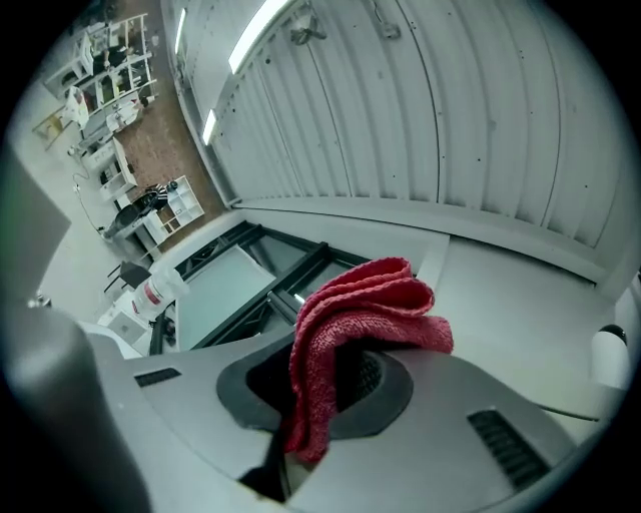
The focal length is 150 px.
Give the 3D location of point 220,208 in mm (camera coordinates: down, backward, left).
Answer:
(-1285, -3864, 2837)

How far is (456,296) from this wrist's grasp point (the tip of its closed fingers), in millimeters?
705

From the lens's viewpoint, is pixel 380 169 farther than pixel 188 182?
No

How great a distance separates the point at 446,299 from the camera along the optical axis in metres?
0.50

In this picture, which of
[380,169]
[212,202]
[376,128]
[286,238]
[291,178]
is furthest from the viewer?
[212,202]

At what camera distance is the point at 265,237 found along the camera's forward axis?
2.58m

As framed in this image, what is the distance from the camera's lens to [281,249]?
6.790 ft

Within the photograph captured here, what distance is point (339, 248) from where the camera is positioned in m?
1.47

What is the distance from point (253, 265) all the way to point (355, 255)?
124.6 centimetres

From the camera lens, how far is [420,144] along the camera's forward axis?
0.71 metres

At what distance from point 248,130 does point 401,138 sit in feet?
6.94

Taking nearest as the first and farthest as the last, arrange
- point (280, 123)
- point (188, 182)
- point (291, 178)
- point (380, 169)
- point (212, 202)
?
point (380, 169), point (280, 123), point (291, 178), point (188, 182), point (212, 202)

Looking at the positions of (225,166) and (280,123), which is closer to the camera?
(280,123)

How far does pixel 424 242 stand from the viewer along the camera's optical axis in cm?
80.1

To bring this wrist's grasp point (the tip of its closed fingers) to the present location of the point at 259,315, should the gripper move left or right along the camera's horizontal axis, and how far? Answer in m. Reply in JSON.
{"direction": "left", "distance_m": 0.468}

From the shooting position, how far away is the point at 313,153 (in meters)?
1.32

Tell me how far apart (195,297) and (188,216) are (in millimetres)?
2866

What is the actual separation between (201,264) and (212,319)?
1.44m

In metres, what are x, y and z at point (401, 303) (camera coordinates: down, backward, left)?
(0.025, -0.068, -0.041)

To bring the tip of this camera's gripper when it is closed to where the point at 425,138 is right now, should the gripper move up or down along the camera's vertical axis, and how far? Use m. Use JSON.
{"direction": "up", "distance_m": 0.736}

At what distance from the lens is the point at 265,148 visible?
175.9 centimetres

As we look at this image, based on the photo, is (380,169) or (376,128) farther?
(380,169)

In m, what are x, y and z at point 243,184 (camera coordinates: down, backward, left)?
(-1.530, -3.029, 1.676)

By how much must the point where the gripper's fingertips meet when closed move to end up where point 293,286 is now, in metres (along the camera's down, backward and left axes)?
(0.243, -1.235, 0.218)

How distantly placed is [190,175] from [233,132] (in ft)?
7.13

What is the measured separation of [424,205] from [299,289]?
1211 mm

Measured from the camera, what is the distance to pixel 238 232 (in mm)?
3148
